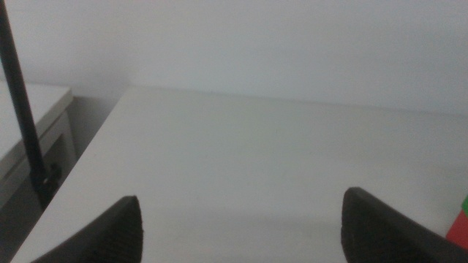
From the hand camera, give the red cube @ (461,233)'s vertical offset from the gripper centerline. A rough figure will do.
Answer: 15 cm down.
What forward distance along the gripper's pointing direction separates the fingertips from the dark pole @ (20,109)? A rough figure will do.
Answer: 30 cm.
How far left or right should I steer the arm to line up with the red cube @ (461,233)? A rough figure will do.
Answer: 23 cm to the right.
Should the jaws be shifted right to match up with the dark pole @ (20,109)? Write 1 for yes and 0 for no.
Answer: 0
